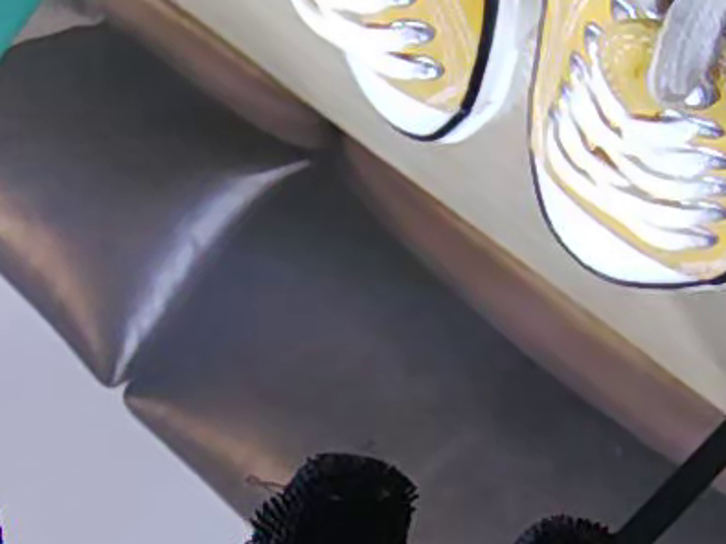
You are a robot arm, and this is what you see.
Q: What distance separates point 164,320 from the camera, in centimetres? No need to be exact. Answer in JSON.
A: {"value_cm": 64}
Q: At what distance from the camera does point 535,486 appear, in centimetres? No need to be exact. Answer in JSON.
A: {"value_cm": 54}
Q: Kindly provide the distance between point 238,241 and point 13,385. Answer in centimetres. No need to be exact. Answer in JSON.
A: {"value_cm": 17}
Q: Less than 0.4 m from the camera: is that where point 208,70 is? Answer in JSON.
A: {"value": false}
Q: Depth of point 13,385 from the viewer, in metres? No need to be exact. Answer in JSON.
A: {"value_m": 0.65}
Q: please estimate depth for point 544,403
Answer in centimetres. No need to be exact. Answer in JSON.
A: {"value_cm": 55}
